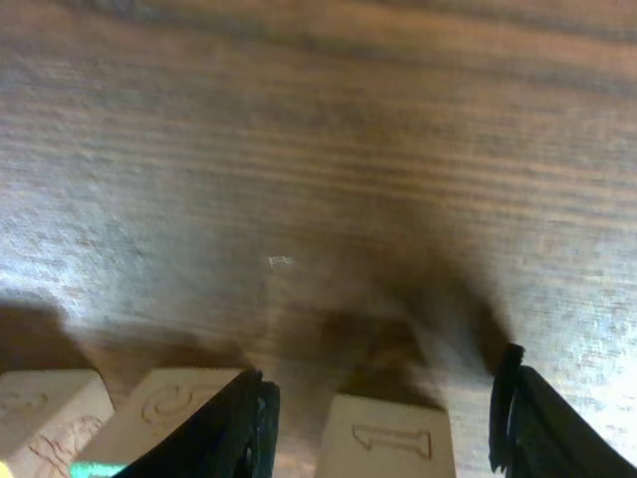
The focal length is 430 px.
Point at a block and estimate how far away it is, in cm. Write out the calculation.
Location: (385, 438)
Opposite edges: (323, 436), (450, 436)
Apparent size = 450 - 323 = 127 px
True size ≈ 3.0 cm
Distance = focal length * true size / apparent size = 430 * 3.0 / 127 = 10.2 cm
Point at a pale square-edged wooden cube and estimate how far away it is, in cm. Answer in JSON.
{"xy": [16, 433], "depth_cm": 9.8}
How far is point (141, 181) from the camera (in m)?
0.098
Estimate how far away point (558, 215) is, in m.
0.089
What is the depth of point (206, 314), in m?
0.108
